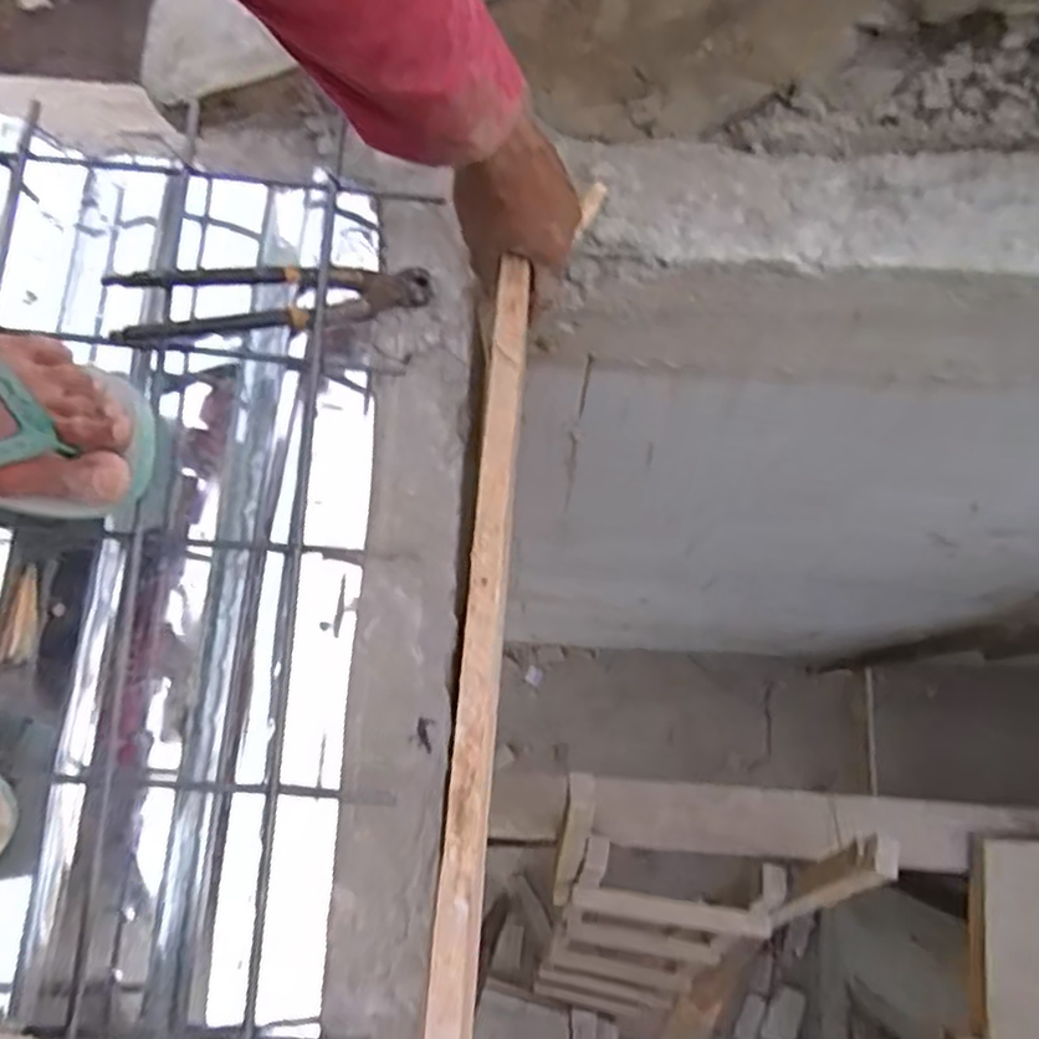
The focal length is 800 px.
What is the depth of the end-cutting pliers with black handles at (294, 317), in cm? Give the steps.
Endpoints: (111, 332), (432, 298)
Actual span ≈ 23.0 cm
Apparent span = √((432 − 111)² + (332 − 298)²) = 323 px
Depth = focal length × actual span / apparent span = 800 × 23.0 / 323 = 57.0 cm
